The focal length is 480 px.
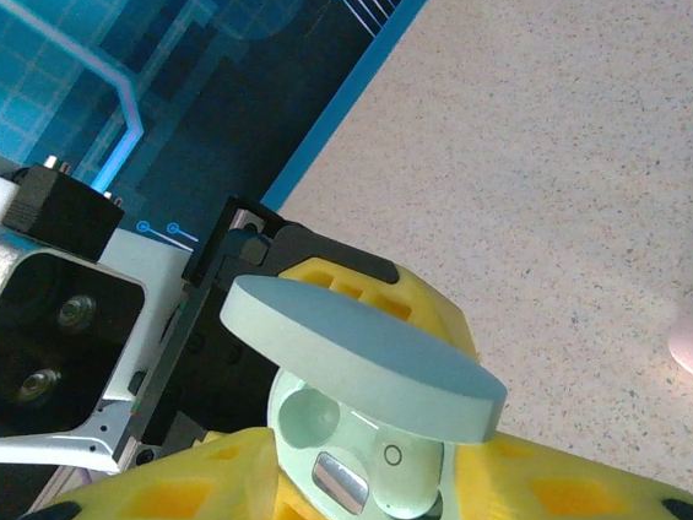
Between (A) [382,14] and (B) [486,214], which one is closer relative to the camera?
(B) [486,214]

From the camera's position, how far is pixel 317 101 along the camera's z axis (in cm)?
77.7

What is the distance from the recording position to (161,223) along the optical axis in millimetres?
728

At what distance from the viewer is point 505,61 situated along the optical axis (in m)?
0.566

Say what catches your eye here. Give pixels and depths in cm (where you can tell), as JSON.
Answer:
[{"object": "seated earbud", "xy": [404, 471]}, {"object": "speckled table", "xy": [578, 122], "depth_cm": 47.3}]

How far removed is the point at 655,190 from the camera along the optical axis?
0.399 m

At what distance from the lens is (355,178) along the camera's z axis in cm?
65.4

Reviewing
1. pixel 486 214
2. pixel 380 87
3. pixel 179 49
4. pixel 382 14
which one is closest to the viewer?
pixel 486 214

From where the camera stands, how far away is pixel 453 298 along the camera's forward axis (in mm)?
481

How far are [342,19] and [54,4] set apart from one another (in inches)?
15.06

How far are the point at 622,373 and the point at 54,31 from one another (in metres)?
0.684

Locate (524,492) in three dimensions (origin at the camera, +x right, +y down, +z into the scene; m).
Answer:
(0.024, 0.032, 0.064)

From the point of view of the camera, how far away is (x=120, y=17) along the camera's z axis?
0.593 m

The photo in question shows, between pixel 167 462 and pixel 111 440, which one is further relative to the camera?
pixel 111 440

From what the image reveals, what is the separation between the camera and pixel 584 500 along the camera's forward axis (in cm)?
6.8

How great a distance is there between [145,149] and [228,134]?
12.0 centimetres

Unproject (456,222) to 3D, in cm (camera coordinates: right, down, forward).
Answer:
(11.9, -4.0, 51.7)

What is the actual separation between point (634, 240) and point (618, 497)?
0.393 metres
